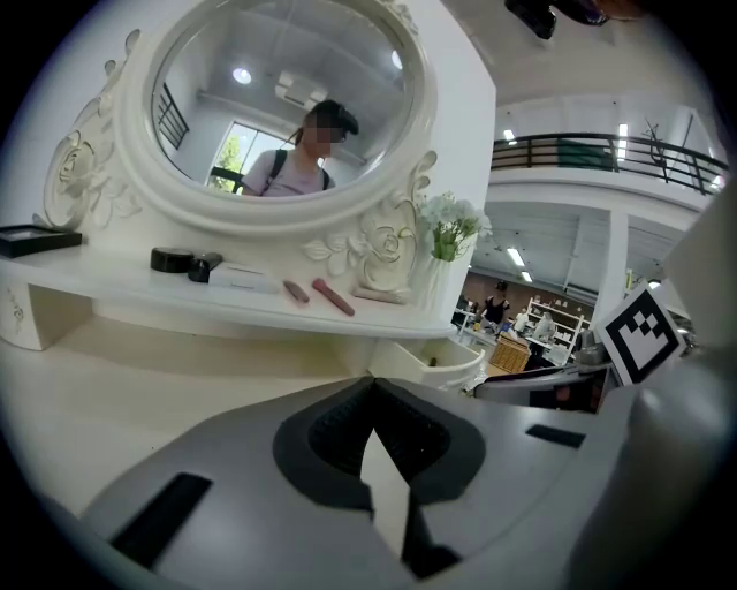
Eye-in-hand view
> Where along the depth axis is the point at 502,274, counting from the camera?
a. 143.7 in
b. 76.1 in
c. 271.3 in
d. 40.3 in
a.
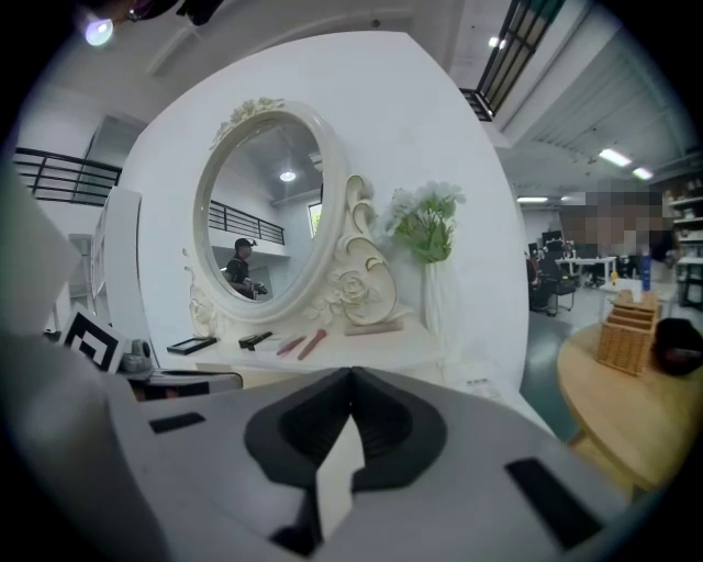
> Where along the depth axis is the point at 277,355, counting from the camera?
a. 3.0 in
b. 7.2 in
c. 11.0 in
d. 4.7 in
c.
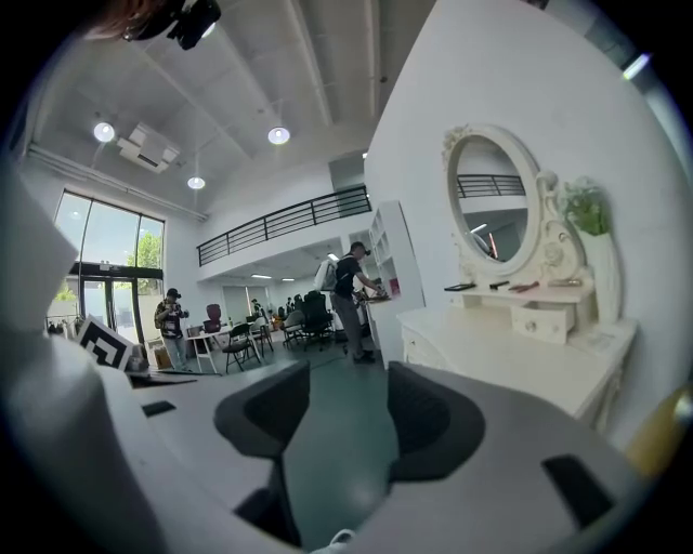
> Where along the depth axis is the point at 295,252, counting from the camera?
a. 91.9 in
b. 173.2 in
b.
